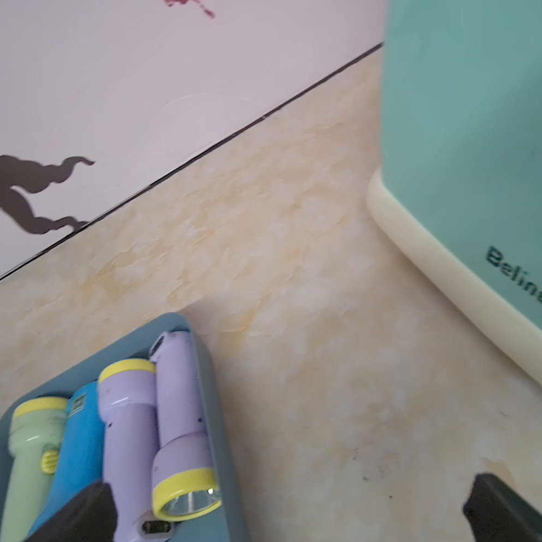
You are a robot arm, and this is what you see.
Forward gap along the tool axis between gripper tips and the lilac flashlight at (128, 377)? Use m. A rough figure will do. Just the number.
0.16
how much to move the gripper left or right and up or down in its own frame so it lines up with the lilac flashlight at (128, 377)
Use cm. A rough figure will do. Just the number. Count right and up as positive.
[-13, -9]
